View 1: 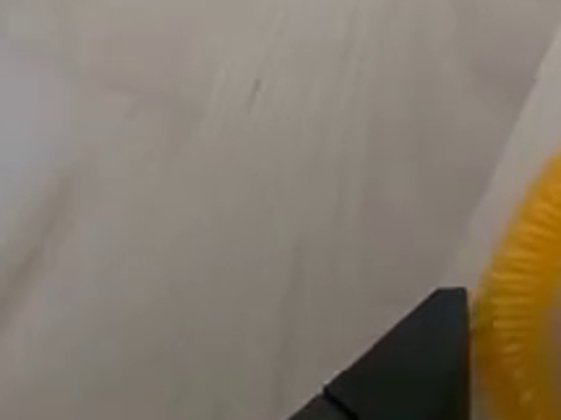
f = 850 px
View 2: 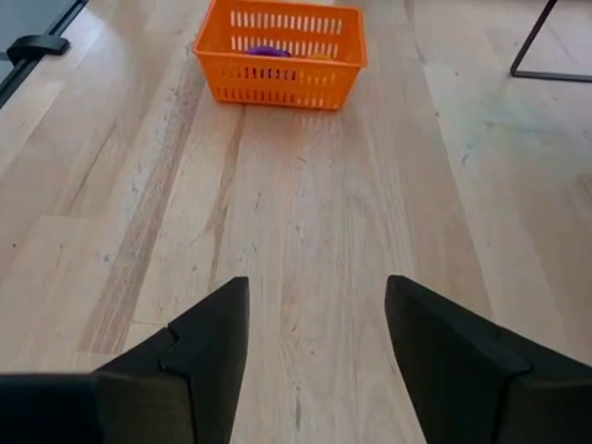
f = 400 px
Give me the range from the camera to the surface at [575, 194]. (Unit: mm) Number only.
345
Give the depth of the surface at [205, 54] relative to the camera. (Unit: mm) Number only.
340
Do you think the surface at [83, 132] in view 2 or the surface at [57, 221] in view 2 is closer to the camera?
surface at [57, 221] in view 2
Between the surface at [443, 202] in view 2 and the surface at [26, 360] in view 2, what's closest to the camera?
surface at [26, 360] in view 2
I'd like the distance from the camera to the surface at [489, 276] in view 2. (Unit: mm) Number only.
287
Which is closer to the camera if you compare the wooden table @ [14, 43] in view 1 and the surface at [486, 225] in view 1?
surface at [486, 225] in view 1
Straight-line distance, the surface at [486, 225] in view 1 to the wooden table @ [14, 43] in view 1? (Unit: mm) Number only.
75
